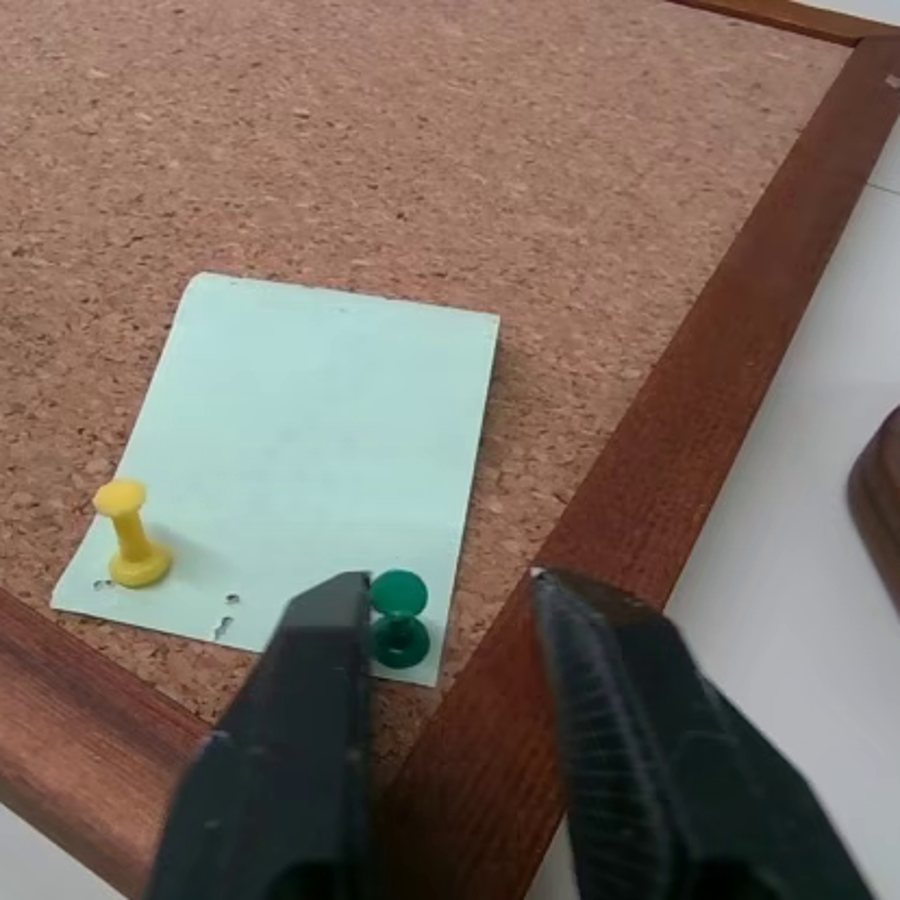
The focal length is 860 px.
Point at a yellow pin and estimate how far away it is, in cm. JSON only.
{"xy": [140, 564], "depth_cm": 11.0}
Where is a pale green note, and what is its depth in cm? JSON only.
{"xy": [303, 444], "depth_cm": 12.7}
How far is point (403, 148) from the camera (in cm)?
18.7
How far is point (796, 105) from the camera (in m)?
0.211
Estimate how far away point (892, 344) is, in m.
0.172
